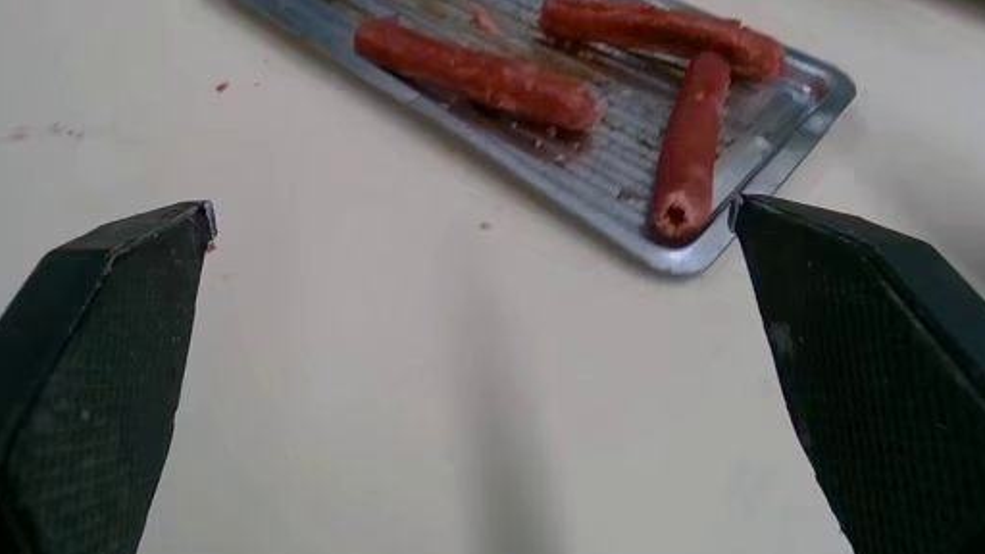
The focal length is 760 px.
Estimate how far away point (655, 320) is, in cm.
20.9
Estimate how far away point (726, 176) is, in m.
0.261
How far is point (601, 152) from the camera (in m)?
0.266
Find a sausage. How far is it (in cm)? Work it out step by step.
Pixel: (520, 87)
Opposite edges: (356, 38), (603, 113)
Size in the image = √((603 - 356)² + (113 - 38)²) = 258 px
Real size ≈ 9.5 cm
Distance from the camera = focal length × real size / size in the image = 760 × 9.5 / 258 = 28.0 cm
